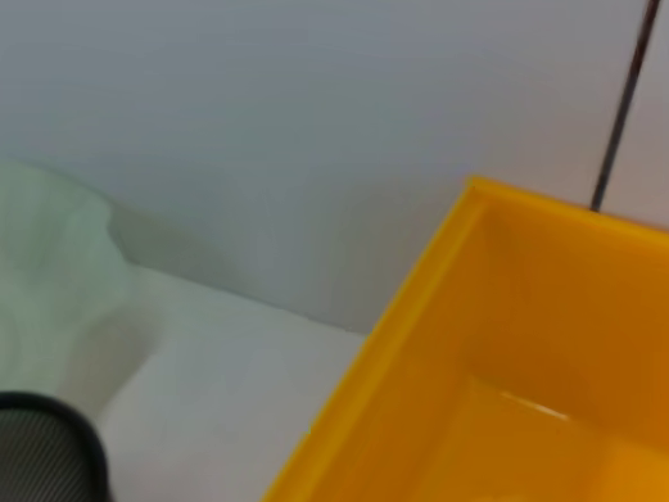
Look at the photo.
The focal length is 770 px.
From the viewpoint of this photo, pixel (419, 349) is 290 millimeters away.
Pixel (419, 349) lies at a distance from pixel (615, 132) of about 108 millimeters.
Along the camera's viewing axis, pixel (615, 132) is 290 millimeters out.
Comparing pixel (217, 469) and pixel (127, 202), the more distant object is pixel (127, 202).
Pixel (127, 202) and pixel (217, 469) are 158 millimeters apart.
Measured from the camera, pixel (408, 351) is 278 millimeters away.
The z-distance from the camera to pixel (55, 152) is 429 millimeters.
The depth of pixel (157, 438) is 376 millimeters.
